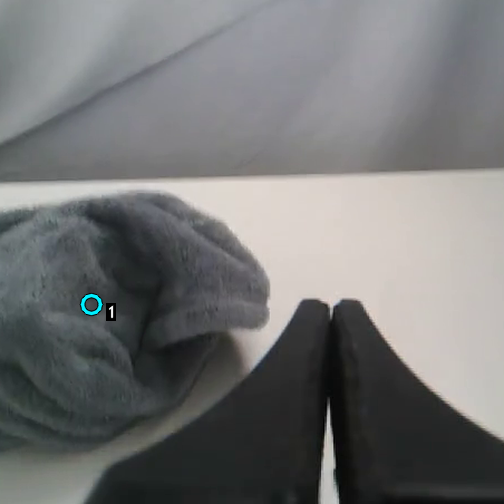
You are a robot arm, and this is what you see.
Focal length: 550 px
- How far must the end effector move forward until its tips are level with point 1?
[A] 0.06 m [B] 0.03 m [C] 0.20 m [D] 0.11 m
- C
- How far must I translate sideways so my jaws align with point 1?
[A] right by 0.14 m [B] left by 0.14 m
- B
